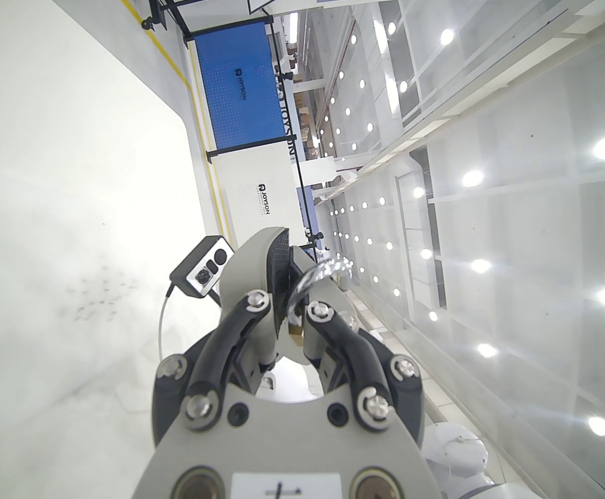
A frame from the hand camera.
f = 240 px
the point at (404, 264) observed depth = 590.5cm
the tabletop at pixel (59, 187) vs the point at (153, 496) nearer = The point at (153, 496)
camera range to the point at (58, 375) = 19.3cm
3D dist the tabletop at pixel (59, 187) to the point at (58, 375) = 18.5cm
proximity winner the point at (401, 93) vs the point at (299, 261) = The point at (299, 261)
